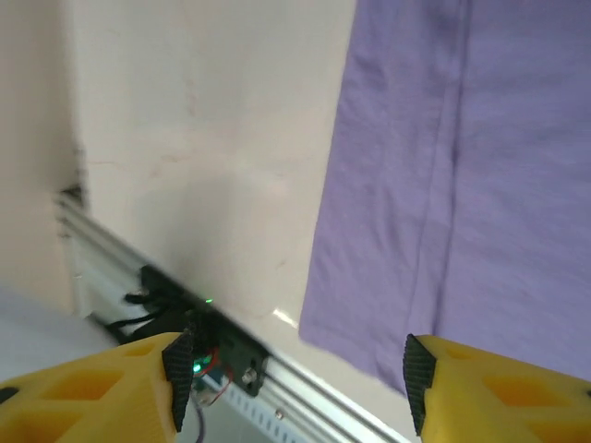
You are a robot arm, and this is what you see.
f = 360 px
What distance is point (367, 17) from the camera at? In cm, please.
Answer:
20.9cm
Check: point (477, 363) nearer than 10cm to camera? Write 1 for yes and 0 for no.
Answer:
1
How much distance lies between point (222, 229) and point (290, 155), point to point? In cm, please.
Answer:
11.2cm
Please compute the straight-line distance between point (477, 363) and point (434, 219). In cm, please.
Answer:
16.1cm
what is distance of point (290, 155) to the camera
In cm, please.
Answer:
27.1cm
